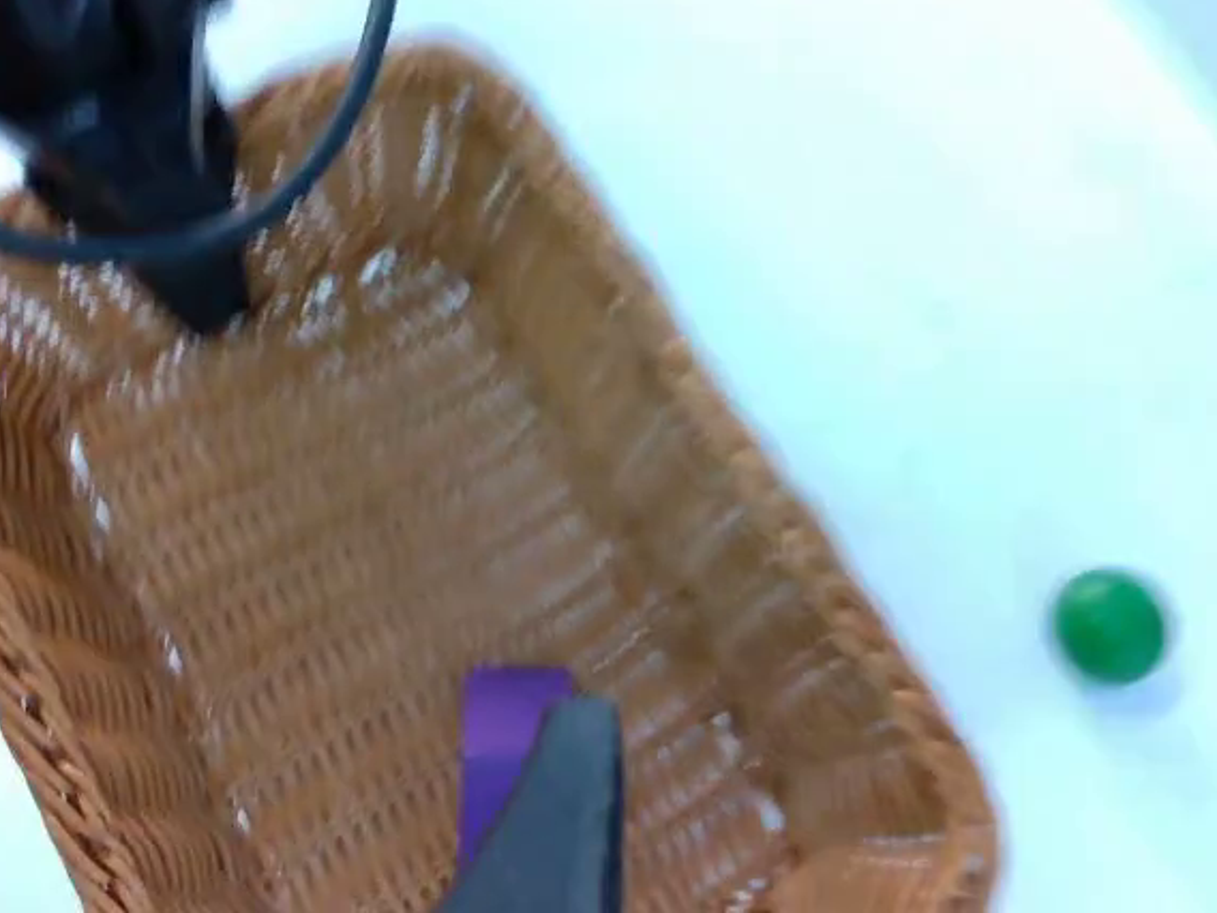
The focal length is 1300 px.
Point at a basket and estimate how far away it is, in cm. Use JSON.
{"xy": [230, 560], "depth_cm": 48.7}
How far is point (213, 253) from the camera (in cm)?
40.3
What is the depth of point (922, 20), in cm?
63.7
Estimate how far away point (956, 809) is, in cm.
39.7
